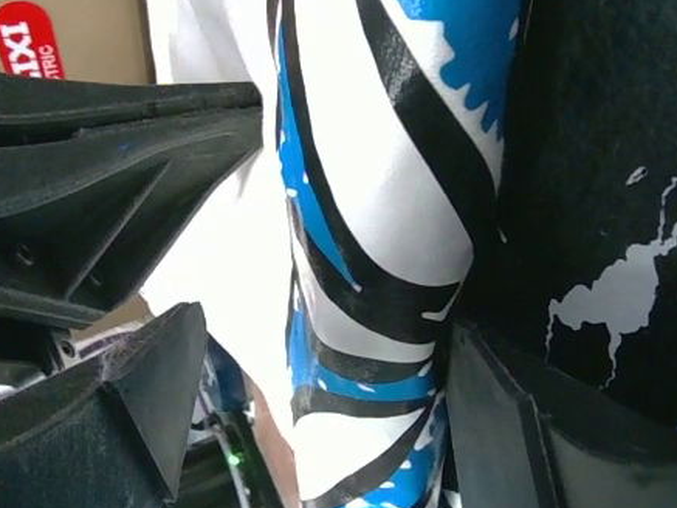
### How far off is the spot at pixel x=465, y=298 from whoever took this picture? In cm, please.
Estimated at 15 cm.

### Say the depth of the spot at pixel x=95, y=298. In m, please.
Depth: 0.20 m.

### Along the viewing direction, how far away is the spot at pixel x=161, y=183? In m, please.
The depth is 0.19 m.

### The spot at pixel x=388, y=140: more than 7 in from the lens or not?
no

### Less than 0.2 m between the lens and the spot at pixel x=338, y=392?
yes

